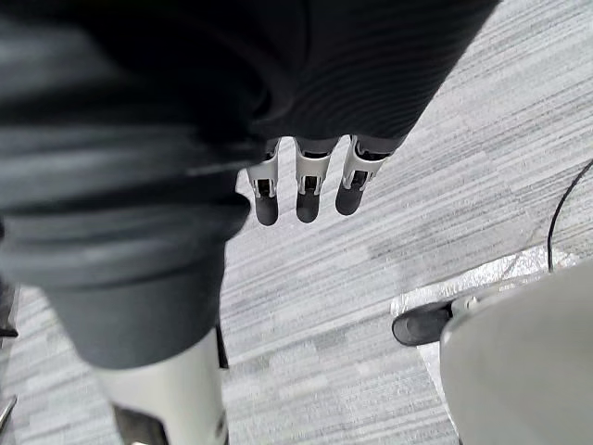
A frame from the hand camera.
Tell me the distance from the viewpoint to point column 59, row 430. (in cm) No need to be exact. 78 cm
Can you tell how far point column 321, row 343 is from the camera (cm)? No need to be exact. 57 cm
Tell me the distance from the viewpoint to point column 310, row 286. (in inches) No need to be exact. 23 in
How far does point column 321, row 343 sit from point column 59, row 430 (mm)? 829 mm
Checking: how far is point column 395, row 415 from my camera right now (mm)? 505 mm
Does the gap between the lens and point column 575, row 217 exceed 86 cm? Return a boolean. false
